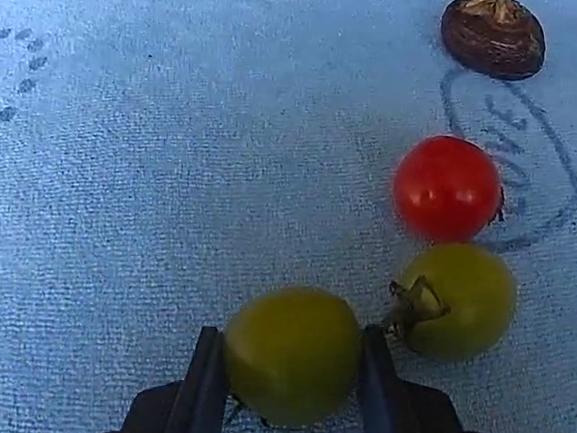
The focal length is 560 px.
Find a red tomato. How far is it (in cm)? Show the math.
Position in the image: (444, 184)
Edges: (406, 225), (486, 154)
Span in the image = √((486 − 406)² + (225 − 154)²) = 107 px
Actual span ≈ 2.9 cm
Depth = focal length × actual span / span in the image = 560 × 2.9 / 107 = 15.2 cm
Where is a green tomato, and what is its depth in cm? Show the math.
Position in the image: (294, 344)
Edges: (292, 287), (292, 426)
Span in the image = 426 − 287 = 139 px
Actual span ≈ 2.9 cm
Depth = focal length × actual span / span in the image = 560 × 2.9 / 139 = 11.7 cm
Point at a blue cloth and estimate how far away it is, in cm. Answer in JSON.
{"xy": [67, 114], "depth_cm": 17.9}
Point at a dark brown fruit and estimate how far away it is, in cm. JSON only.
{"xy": [490, 33], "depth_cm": 18.8}
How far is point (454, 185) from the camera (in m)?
0.142
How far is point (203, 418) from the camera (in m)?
0.092
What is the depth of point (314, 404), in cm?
10.8
